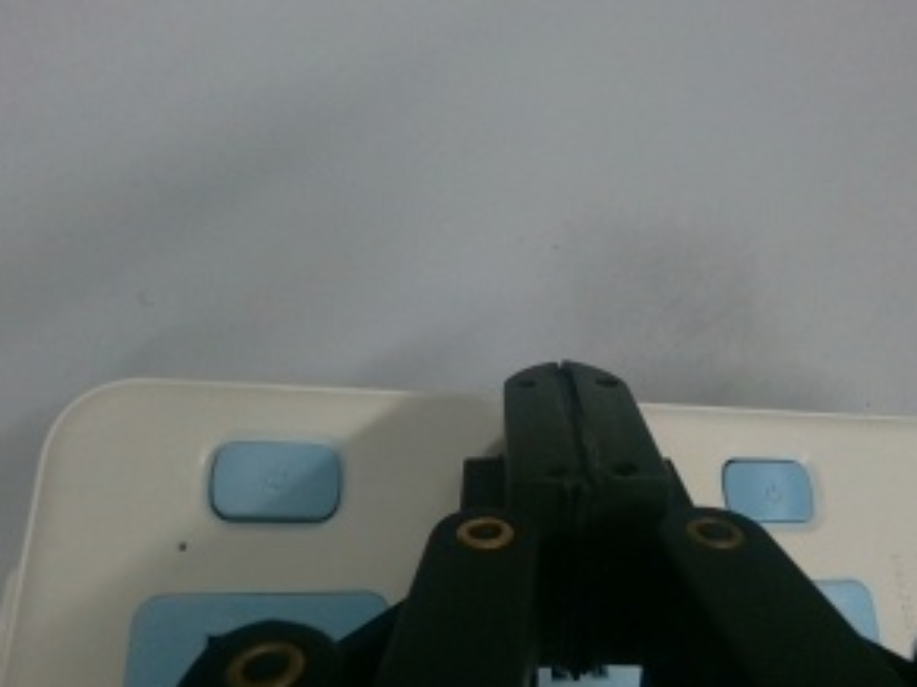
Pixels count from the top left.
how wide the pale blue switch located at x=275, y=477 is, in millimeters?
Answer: 12
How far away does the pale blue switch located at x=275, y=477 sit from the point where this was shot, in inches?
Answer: 4.0
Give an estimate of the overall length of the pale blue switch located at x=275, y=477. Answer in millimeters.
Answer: 18
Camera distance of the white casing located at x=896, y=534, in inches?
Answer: 5.1
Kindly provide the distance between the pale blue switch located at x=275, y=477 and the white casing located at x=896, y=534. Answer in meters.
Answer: 0.113
